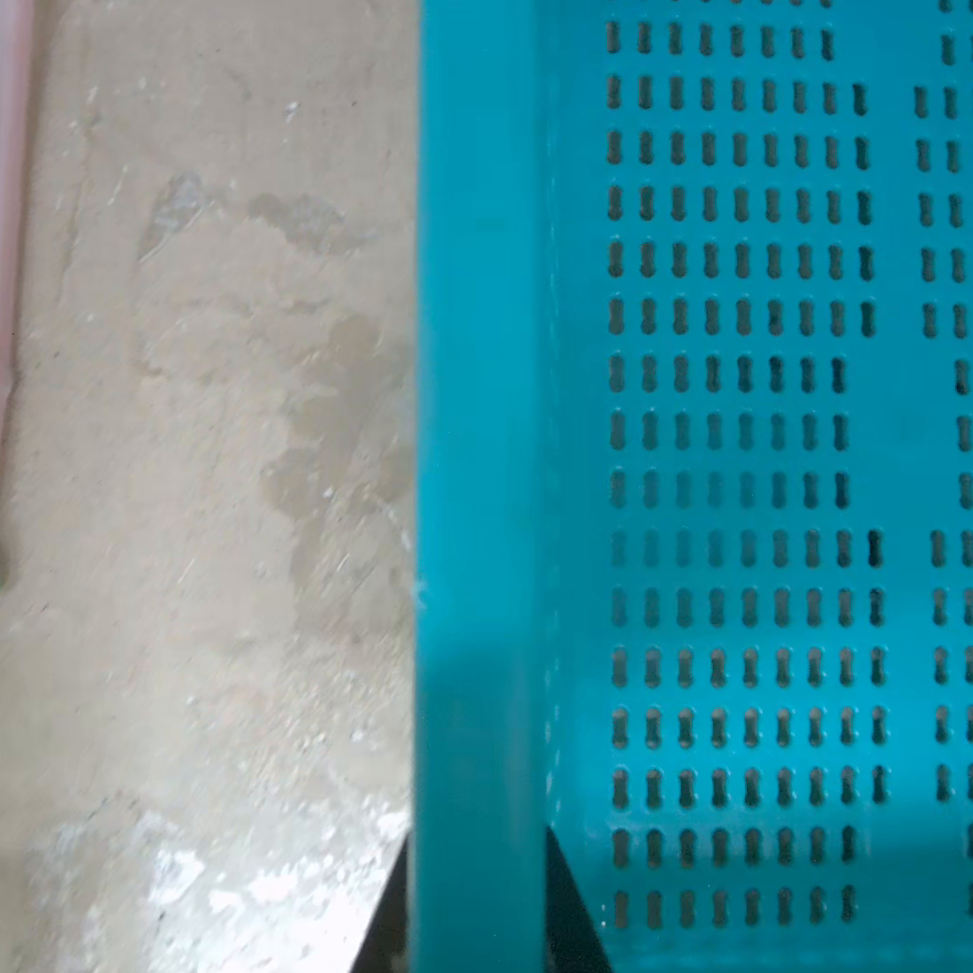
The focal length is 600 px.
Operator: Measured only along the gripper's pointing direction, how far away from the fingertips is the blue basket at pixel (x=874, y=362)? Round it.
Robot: 3 inches in the pointing direction.
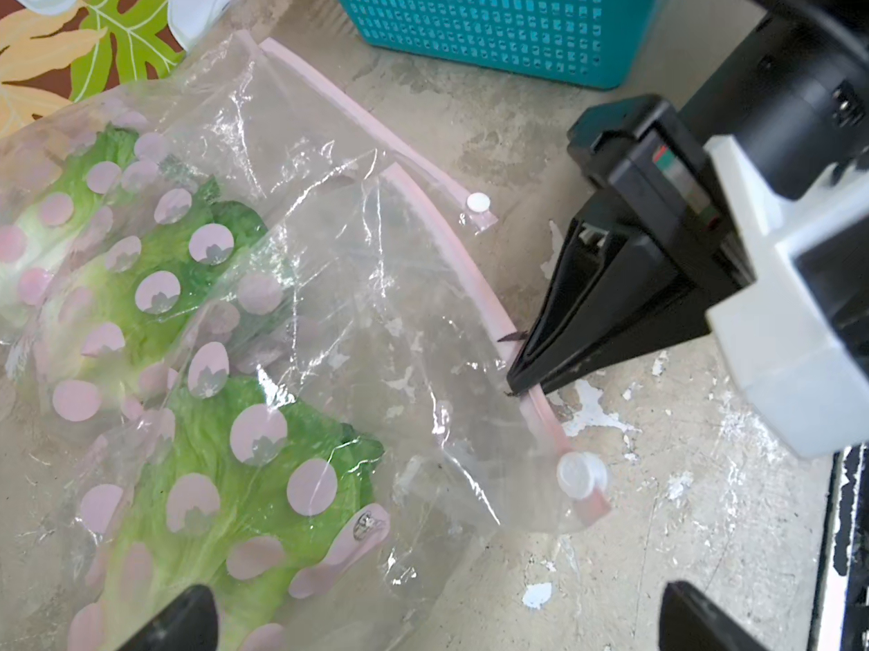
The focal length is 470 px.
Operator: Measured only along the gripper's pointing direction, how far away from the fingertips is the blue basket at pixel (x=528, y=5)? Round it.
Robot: 15 inches in the pointing direction.
